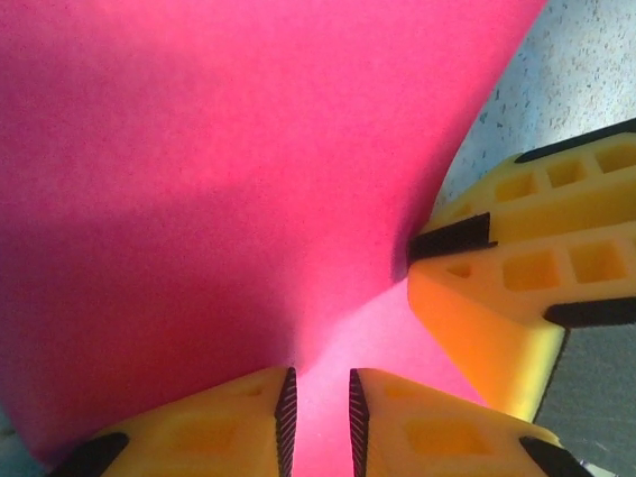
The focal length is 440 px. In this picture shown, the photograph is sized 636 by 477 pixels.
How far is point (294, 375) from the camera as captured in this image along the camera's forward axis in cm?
8.9

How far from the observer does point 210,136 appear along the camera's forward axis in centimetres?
6.5

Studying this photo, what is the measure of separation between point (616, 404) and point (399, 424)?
4.4 cm

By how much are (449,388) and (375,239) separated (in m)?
0.088

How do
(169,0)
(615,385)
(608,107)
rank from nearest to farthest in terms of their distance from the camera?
1. (169,0)
2. (615,385)
3. (608,107)

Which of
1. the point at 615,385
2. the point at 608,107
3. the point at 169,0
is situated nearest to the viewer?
the point at 169,0

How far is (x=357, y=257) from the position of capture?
100mm

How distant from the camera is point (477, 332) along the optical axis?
91mm

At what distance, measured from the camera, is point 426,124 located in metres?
0.108

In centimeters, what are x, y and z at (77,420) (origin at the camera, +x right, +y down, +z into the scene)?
(-3.6, 2.7, 6.4)

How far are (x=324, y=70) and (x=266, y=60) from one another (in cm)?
1.3

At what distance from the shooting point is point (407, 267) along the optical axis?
0.118 m

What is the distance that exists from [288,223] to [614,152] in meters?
0.083

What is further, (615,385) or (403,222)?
(403,222)

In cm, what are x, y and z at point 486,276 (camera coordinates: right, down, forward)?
(3.5, 0.8, 9.2)

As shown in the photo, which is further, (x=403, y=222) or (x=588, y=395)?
(x=403, y=222)

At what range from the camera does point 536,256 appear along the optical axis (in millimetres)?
90

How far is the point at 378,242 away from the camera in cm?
10.4

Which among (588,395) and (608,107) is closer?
(588,395)

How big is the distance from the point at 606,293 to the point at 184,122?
7.5 centimetres

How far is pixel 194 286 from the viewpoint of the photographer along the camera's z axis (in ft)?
0.231

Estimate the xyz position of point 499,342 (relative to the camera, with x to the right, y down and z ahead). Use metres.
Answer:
(0.035, 0.020, 0.085)
